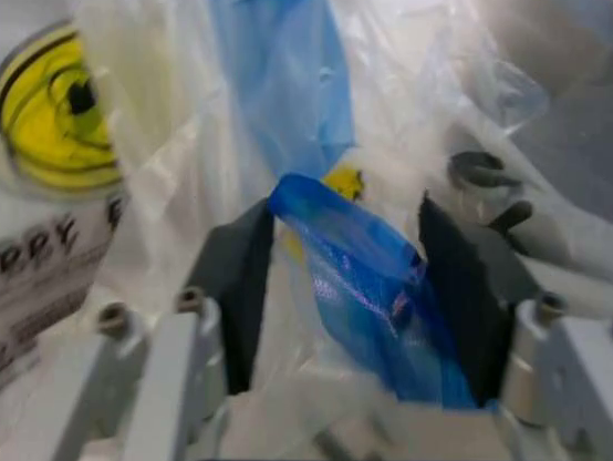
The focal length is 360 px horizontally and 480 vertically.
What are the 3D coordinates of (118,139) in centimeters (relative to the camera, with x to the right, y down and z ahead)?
(-10.7, -3.9, 20.7)

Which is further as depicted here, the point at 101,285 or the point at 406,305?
the point at 101,285

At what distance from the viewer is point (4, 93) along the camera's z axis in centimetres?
16.5

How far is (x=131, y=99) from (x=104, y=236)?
7.3 centimetres

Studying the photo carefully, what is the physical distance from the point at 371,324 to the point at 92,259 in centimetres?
19.8

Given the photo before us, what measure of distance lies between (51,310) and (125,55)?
13.7 centimetres

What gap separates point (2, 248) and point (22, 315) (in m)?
0.046

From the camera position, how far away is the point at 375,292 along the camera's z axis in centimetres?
12.3

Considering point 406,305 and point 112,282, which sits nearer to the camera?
point 406,305

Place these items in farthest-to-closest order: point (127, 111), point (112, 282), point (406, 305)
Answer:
point (112, 282) → point (127, 111) → point (406, 305)

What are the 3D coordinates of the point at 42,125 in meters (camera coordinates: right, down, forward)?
(-0.130, -0.039, 0.180)

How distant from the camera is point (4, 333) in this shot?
22.2cm

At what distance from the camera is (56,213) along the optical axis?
20.4cm

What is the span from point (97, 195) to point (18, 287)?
0.192 ft

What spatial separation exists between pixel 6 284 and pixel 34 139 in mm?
70

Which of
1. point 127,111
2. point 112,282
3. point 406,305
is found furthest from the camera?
point 112,282

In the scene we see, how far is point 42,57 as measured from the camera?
16.9 cm

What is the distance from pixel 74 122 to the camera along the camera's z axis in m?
0.189

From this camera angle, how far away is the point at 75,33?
0.173 metres

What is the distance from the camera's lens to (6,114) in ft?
0.553

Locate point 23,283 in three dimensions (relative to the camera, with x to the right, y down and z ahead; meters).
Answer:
(-0.163, 0.023, 0.212)

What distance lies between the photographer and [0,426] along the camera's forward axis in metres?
0.247
